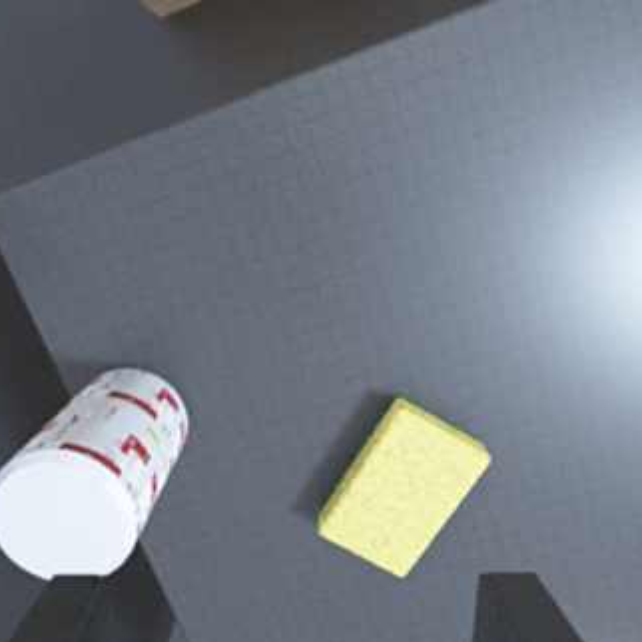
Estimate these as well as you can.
Compute the lateral displacement of the sponge from the center of the fingertips. Reply in plain English.
The arm's lateral step to align the jaws with the sponge is 62 mm to the right.
Please state the horizontal and vertical adjustment that aligns the gripper's axis with pixel (611, 120). Reply in plain English.
To center pixel (611, 120) on the tool axis, the gripper moves 162 mm to the right and 105 mm up.
How far left or right should I steer the arm to line up with the can? Reply in plain English.
The side-to-side move that centers the gripper on the can is 87 mm to the left.
What left-right shift would put the TCP in line with pixel (485, 6)? Reply in plain English.
Compared with the fingertips, pixel (485, 6) sits off to the side by 94 mm to the right.
How far is it from the fingertips to pixel (316, 489)? Reply in plain English.
The Euclidean distance from the gripper fingertips to pixel (316, 489) is 282 mm.
Would moving the gripper 70 mm in its pointing direction leave it still before the can? (Y/N)
Y
What's the approach-axis offset to the sponge from the fingertips? Reply in plain English.
For the fingertips to be even with the sponge, the arm must advance 231 mm.
